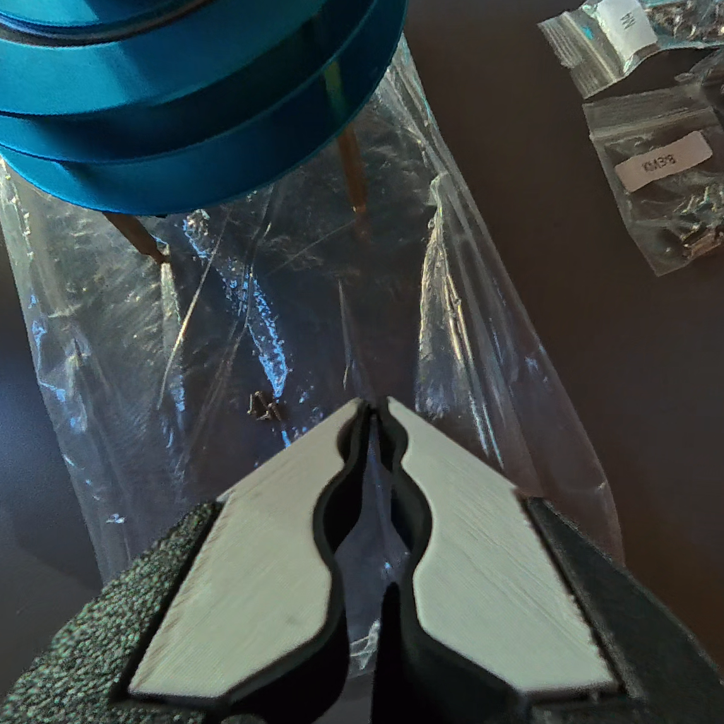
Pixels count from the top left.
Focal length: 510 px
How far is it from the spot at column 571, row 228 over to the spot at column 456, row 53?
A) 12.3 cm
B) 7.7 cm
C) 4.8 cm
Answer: B)
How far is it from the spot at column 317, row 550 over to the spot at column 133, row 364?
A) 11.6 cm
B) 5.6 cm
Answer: A)
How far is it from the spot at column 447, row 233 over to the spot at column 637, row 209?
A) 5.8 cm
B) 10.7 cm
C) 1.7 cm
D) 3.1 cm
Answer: A)
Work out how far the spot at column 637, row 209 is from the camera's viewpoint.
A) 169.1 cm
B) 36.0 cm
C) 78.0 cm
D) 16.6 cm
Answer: D)
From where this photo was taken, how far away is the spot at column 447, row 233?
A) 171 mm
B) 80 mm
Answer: A)
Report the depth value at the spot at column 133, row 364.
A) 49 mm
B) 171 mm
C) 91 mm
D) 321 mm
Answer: B)
